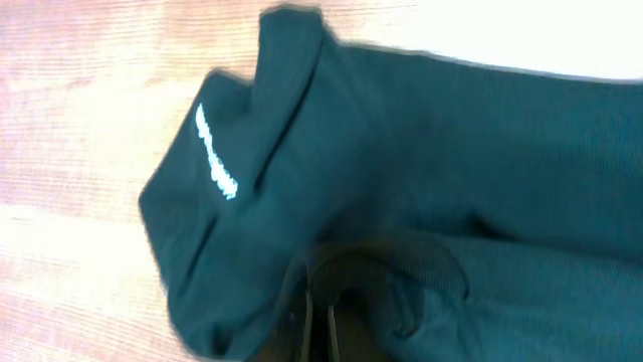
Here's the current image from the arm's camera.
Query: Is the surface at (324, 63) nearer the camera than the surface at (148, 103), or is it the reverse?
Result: the surface at (324, 63)
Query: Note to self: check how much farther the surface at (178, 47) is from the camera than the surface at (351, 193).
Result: 2.4 inches
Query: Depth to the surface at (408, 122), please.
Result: 8.1 inches
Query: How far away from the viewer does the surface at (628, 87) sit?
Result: 7.2 inches
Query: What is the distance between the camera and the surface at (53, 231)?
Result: 11.6 inches
